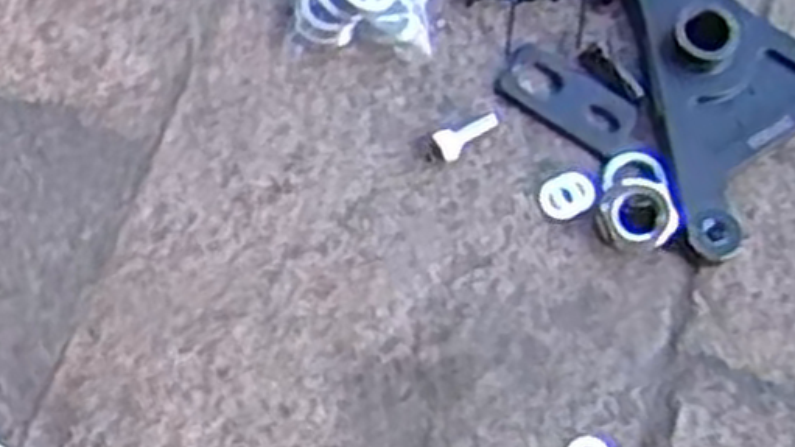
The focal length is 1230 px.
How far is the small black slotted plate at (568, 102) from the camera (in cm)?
47.6
